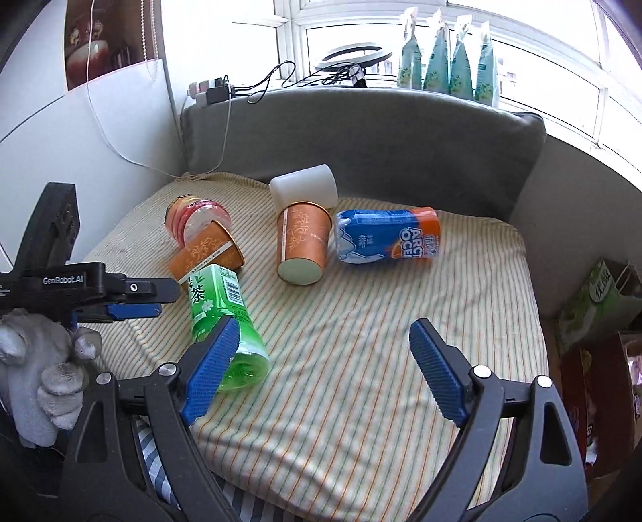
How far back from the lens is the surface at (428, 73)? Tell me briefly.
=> Its depth is about 16.1 inches.
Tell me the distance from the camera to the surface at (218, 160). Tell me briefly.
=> The depth is 22.1 inches.
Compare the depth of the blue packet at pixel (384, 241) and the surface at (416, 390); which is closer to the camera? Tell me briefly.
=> Pretty sure it's the surface at (416, 390).
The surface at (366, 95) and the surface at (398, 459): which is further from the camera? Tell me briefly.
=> Probably the surface at (366, 95).
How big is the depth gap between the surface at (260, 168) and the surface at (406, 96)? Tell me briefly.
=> It's 7.6 inches deeper.
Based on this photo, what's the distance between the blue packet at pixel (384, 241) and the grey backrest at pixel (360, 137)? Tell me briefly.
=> I get 9.3 inches.
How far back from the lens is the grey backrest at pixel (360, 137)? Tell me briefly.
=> 15.9 inches.
